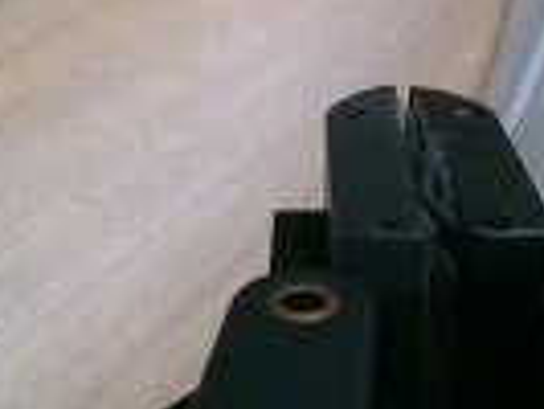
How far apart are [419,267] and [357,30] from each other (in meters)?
0.119

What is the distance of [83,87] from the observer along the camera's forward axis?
0.173m

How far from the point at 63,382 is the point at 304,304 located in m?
0.090

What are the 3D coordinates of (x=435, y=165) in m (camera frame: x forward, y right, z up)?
(0.094, 0.017, 0.004)

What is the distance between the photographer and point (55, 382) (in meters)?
0.155

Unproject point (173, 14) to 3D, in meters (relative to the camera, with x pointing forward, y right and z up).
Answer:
(0.183, -0.020, 0.039)

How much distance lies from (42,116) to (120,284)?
3.6cm

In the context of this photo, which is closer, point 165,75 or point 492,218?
point 492,218

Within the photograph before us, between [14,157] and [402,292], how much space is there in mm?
106

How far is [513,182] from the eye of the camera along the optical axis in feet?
0.290

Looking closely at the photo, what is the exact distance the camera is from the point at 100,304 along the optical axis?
161 mm

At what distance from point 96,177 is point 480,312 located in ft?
0.335

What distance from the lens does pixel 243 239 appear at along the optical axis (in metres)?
0.170

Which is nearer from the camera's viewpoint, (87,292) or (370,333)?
(370,333)

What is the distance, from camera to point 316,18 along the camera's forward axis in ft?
0.621

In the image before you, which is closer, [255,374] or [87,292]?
[255,374]

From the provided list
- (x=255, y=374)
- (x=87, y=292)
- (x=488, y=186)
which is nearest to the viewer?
(x=255, y=374)

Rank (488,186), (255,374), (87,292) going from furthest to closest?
(87,292), (488,186), (255,374)

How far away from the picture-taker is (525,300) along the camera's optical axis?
0.266 feet

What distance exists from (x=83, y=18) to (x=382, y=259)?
11.7 centimetres

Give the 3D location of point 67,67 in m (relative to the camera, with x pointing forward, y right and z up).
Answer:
(0.174, -0.040, 0.027)

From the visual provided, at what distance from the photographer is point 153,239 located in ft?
0.547

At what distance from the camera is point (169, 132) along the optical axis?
0.174 m
